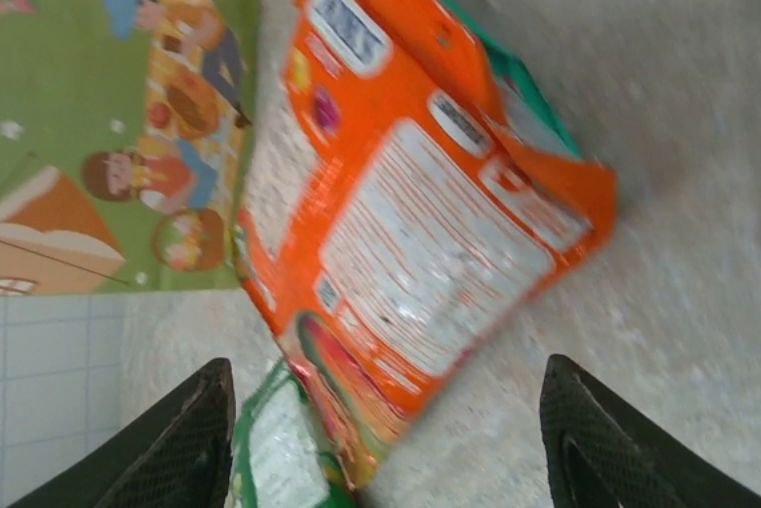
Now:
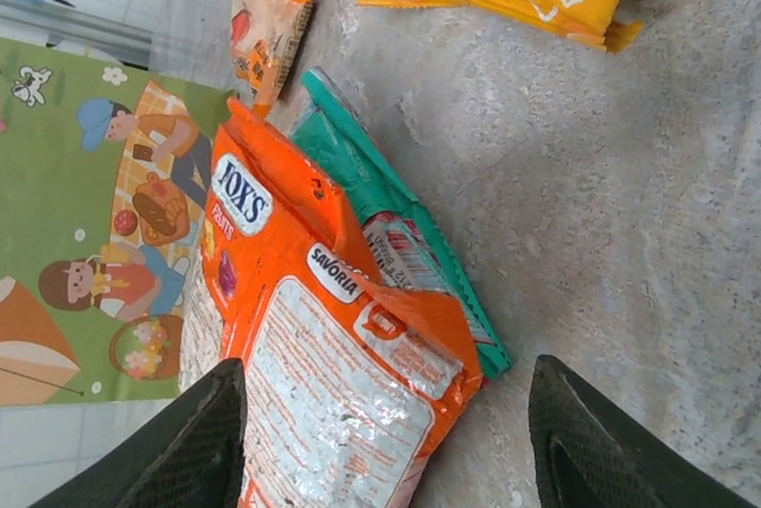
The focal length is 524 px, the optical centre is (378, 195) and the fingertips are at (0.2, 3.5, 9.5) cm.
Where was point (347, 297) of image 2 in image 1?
[474, 148]
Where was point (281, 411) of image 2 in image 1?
[388, 244]
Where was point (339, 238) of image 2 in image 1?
[468, 89]
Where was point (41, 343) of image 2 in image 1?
[88, 233]
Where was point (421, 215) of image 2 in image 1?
[519, 72]
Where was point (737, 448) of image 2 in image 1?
out of view
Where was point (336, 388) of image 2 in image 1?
[456, 230]
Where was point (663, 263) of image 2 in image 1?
out of view
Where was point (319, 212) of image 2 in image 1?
[444, 60]
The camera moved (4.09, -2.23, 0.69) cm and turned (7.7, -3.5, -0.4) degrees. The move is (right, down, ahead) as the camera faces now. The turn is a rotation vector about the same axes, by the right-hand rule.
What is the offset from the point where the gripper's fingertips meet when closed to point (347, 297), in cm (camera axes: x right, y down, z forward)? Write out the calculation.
In image 1: (474, 148)
Lens distortion: small
Without the rotation = (474, 148) rotated by (-7.7, 3.5, 0.4) degrees = (507, 219)
Shift in x = 507 - 347 = 160 px
Pixels from centre = 507 - 378 = 129 px
Depth = (focal length × move right - pixels from centre × move ahead) / shift = (524 × 4.09 - 129 × 0.69) / 160 = (2143.16 - 89.01) / 160 = 2054.15 / 160 = 12.8 cm
Right of the camera = (x - centre x) × depth / focal length = (347 - 378) × 12.8 / 524 = -0.8 cm
Down from the camera = (y - centre y) × depth / focal length = (297 - 195) × 12.8 / 524 = 2.5 cm
Offset = (right, down, depth) - fingertips = (-0.8, 2.5, 12.8) - (0.2, 3.5, 9.5) = (-1.0, -1.0, 3.3) cm
Would closing now pinch that exact spot? no
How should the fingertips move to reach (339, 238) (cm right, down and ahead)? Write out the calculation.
In image 1: (468, 89)
Lens distortion: small
Without the rotation = (468, 89) rotated by (-7.7, 3.5, 0.4) degrees = (500, 161)
Shift in x = 500 - 339 = 161 px
Pixels from centre = 500 - 378 = 122 px
Depth = (focal length × move right - pixels from centre × move ahead) / shift = (524 × 4.09 - 122 × 0.69) / 161 = (2143.16 - 84.18) / 161 = 2058.98 / 161 = 12.8 cm
Right of the camera = (x - centre x) × depth / focal length = (339 - 378) × 12.8 / 524 = -1.0 cm
Down from the camera = (y - centre y) × depth / focal length = (238 - 195) × 12.8 / 524 = 1.1 cm
Offset = (right, down, depth) - fingertips = (-1.0, 1.1, 12.8) - (0.2, 3.5, 9.5) = (-1.2, -2.4, 3.3) cm
Would closing now pinch that exact spot? no
